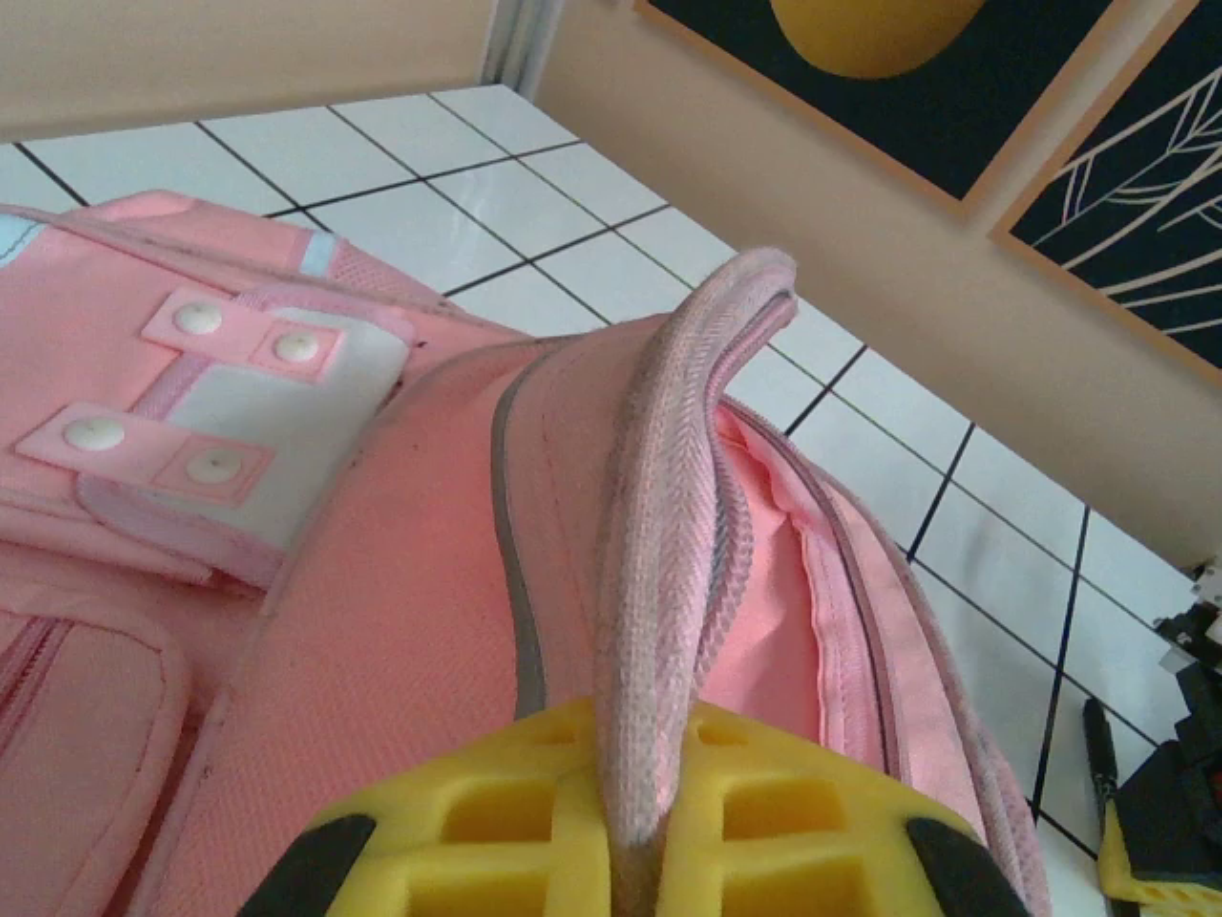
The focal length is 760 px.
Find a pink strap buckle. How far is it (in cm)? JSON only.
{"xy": [121, 447], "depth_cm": 22.2}
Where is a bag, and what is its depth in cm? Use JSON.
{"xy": [329, 425], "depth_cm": 24.4}
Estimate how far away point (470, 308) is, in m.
0.440
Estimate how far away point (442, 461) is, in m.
0.212
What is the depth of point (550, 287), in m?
0.486
